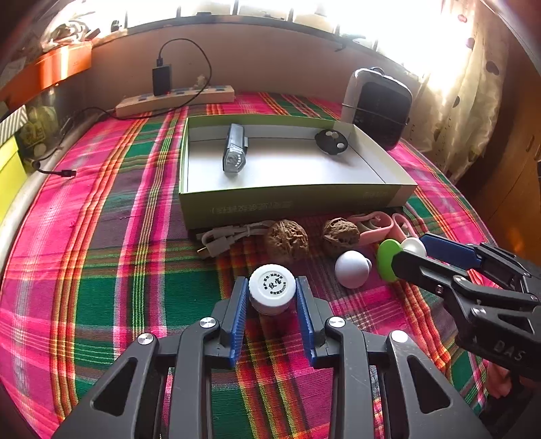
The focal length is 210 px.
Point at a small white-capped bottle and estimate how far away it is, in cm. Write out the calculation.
Pixel: (272, 287)
Endpoints: (272, 264), (272, 315)
Size in the image = 315 - 264 = 51 px
True size ≈ 2.9 cm
Distance from the camera = focal length * true size / size in the image = 210 * 2.9 / 51 = 11.9 cm
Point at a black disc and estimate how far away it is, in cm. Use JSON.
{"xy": [331, 141], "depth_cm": 24.8}
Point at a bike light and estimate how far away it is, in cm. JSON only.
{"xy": [234, 154], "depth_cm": 18.3}
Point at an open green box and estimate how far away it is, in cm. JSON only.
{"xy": [291, 203], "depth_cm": 15.7}
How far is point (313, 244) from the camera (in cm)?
15.8
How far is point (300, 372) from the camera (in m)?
0.097
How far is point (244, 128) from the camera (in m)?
0.238
